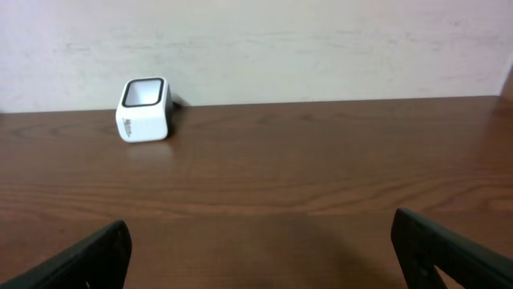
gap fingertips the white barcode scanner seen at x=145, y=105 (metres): 0.432
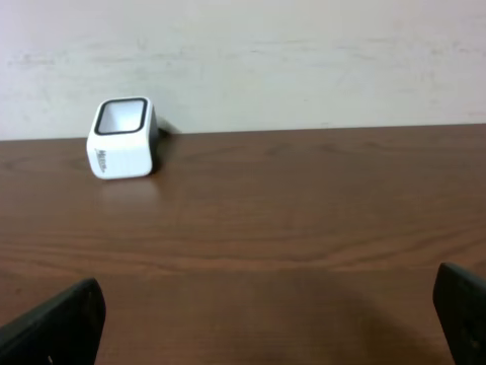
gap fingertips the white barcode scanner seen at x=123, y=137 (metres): 0.425
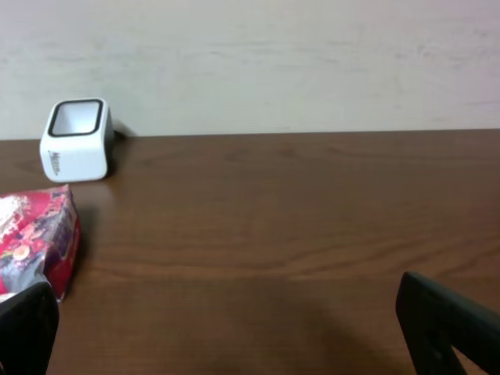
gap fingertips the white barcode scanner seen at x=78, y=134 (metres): 0.433
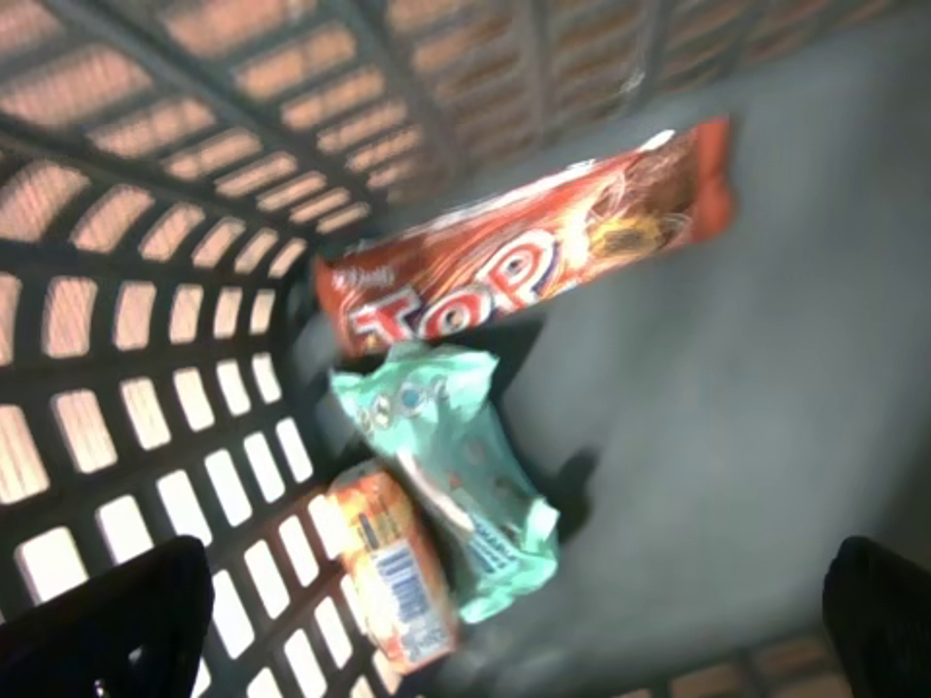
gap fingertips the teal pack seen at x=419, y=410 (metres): 0.152
